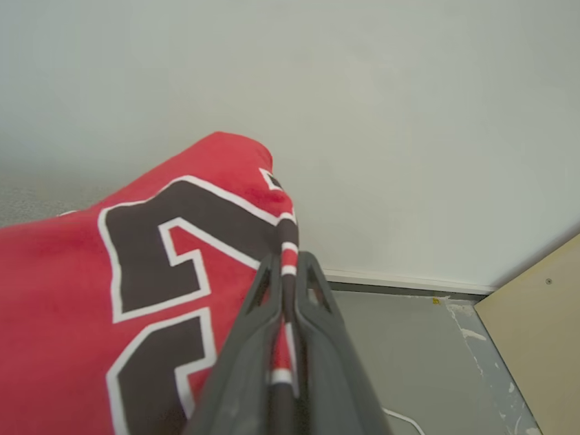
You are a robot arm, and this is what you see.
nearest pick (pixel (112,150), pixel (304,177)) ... pixel (112,150)
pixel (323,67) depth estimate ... 400 mm
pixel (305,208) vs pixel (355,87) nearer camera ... pixel (355,87)
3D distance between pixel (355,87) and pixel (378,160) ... 115 mm
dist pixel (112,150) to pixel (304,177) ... 249 mm
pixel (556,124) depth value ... 483 mm
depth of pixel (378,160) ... 494 mm
